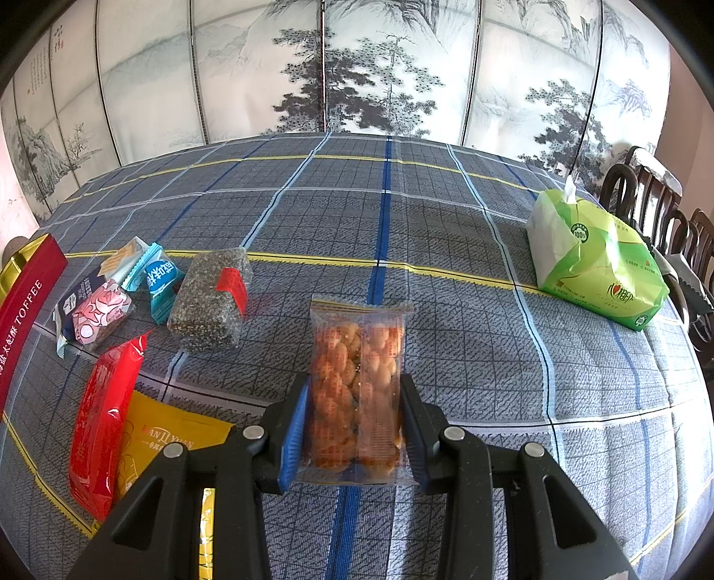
Question: How far back from the lens is point <413, 436>?
Answer: 8.3 cm

Question: quick check: point <569, 190> or point <392, 104> closer to cam?
Answer: point <569, 190>

Question: Depth to point <232, 411>, please.
Answer: 11.7 cm

Question: Estimate how far from the lens point <413, 362> is.
Answer: 13.6 cm

Question: Find the distance between point <536, 408> and the camera.
Answer: 11.4 cm

Question: Report the depth value at point <514, 361>.
Answer: 13.4 cm

